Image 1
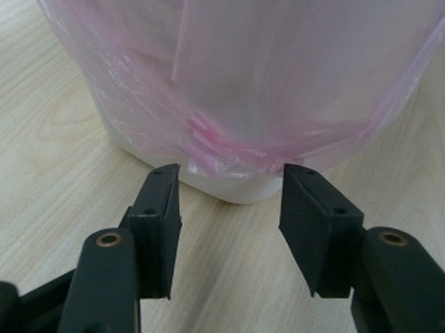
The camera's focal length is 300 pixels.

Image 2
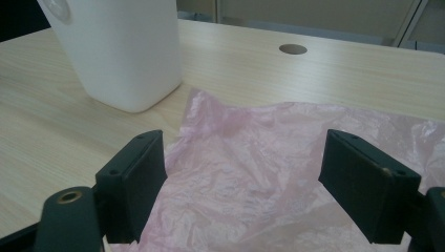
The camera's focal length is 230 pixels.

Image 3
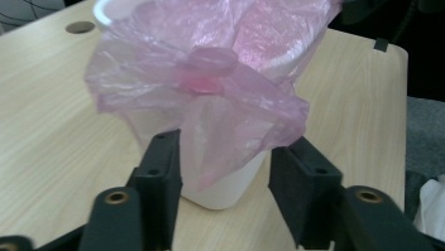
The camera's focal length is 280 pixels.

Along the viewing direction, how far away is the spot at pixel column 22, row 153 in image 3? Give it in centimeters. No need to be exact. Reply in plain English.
The spot at pixel column 22, row 153 in image 3 lies at roughly 27 cm from the camera.
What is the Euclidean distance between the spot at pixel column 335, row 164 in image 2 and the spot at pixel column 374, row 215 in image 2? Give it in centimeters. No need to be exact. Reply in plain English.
A string stretched from the spot at pixel column 335, row 164 in image 2 to the spot at pixel column 374, row 215 in image 2 would measure 2 cm.
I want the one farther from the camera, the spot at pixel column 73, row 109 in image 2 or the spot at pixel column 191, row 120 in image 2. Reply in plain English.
Of the pair the spot at pixel column 73, row 109 in image 2 and the spot at pixel column 191, row 120 in image 2, the one farther out is the spot at pixel column 73, row 109 in image 2.
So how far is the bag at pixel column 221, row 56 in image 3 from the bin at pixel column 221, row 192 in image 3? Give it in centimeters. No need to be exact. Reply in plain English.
The bin at pixel column 221, row 192 in image 3 lies at a distance from the bag at pixel column 221, row 56 in image 3 of about 16 cm.
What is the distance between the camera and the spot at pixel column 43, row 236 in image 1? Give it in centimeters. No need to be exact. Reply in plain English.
The depth of the spot at pixel column 43, row 236 in image 1 is 13 cm.
